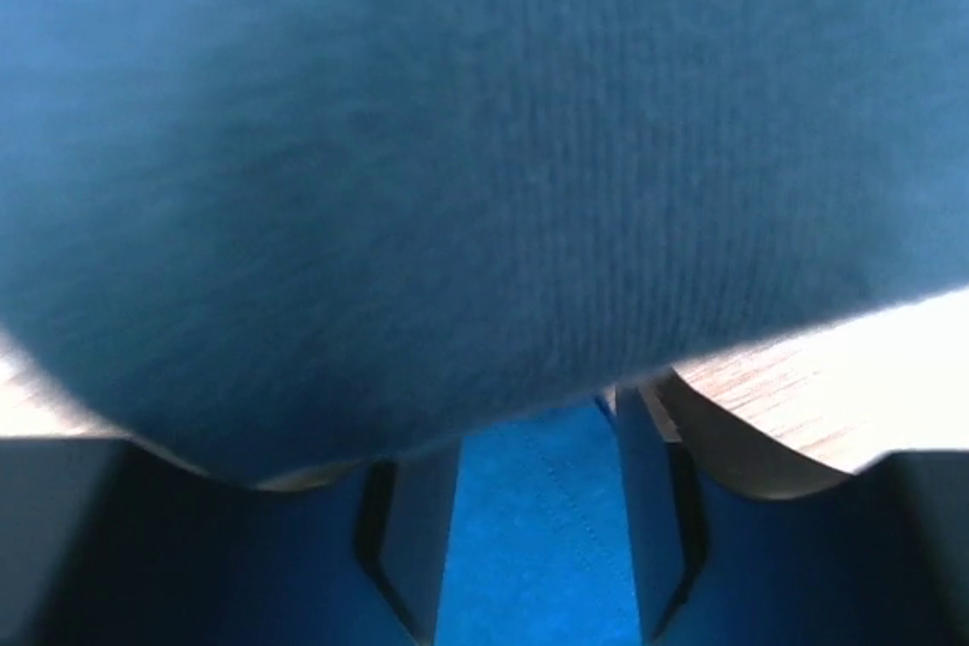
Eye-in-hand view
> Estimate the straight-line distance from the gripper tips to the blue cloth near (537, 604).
7.9 centimeters
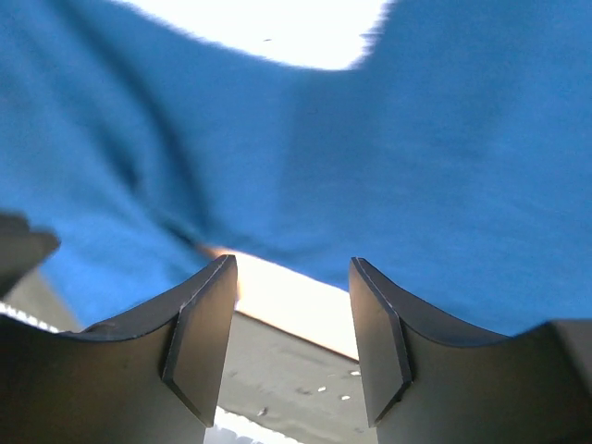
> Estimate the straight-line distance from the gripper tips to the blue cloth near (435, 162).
9.2 centimeters
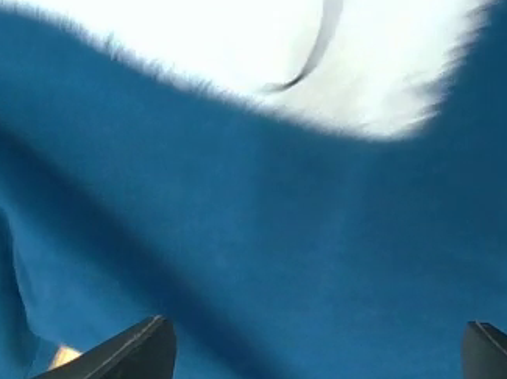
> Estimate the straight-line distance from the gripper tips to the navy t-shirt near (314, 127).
6.7 centimeters
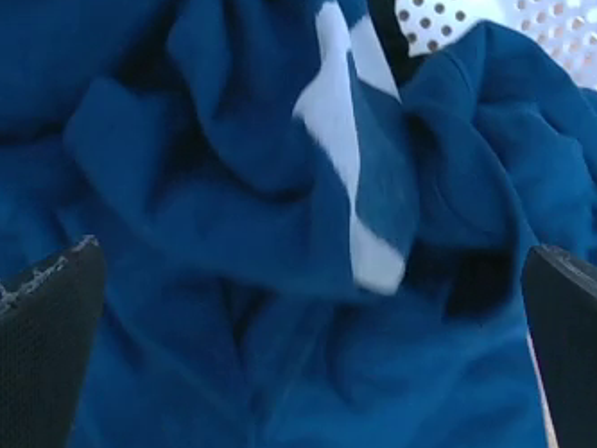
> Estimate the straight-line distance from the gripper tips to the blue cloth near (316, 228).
2.6 centimeters
